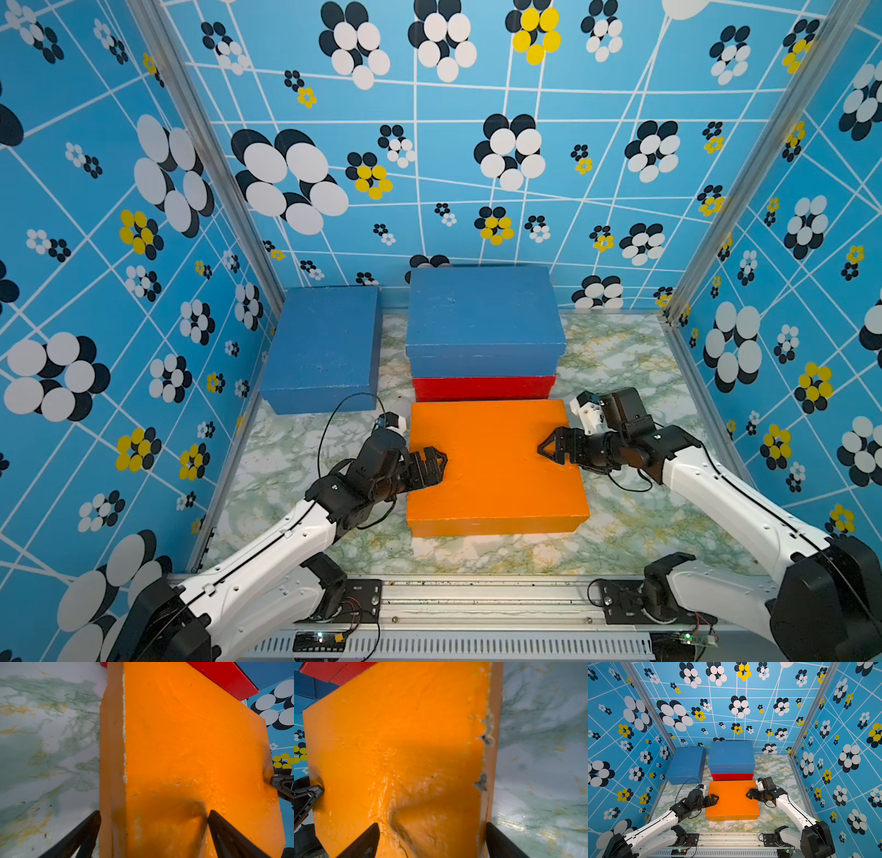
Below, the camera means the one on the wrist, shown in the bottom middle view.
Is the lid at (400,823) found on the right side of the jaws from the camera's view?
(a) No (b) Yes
a

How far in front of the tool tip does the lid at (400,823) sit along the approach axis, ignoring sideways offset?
5 mm

